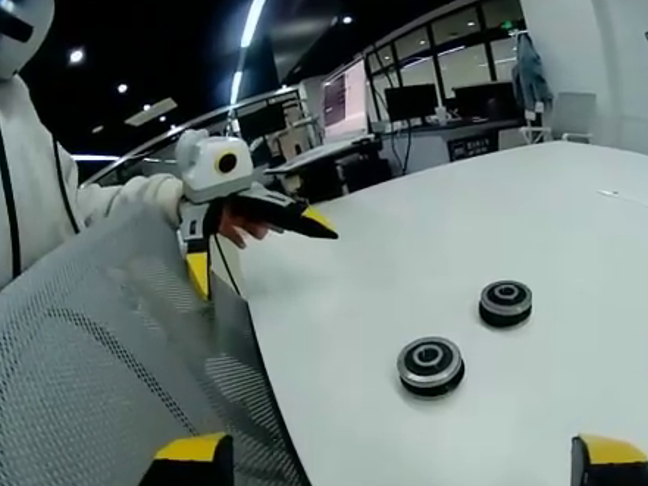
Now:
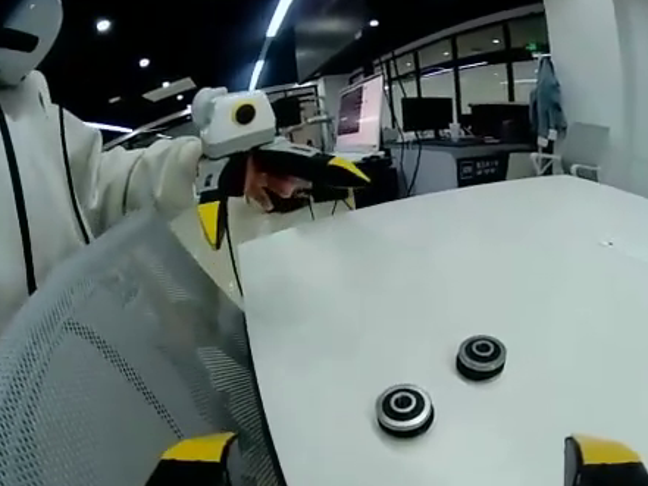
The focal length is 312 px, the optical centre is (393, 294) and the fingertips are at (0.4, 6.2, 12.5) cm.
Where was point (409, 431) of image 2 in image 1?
[436, 388]
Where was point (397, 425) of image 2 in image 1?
[422, 380]
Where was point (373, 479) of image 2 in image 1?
[401, 445]
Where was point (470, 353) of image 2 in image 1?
[493, 297]
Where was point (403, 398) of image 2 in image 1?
[428, 351]
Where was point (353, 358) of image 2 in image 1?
[366, 322]
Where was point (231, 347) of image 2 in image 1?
[235, 339]
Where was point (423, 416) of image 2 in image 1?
[452, 369]
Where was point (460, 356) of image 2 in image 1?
[483, 301]
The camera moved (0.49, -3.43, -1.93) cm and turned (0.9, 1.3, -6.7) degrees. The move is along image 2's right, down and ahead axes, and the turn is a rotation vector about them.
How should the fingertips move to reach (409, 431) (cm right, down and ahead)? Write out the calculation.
In image 1: (436, 388)
Lens distortion: too large to triangulate
Depth ≈ 20.4 cm
Right of the camera ≈ 1.1 cm
Down from the camera ≈ 9.7 cm
From the fingertips = (right, down, depth) - fingertips = (1.1, 9.7, 20.4) - (0.4, 6.2, 12.5) = (0.7, 3.5, 7.9) cm
Between the fingers? no
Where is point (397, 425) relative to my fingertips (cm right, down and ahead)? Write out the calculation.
In image 1: (422, 380)
Lens distortion: too large to triangulate
Depth ≈ 20.4 cm
Right of the camera ≈ 0.3 cm
Down from the camera ≈ 9.1 cm
From the fingertips = (right, down, depth) - fingertips = (0.3, 9.1, 20.4) - (0.4, 6.2, 12.5) = (-0.1, 2.9, 7.9) cm
Between the fingers? no
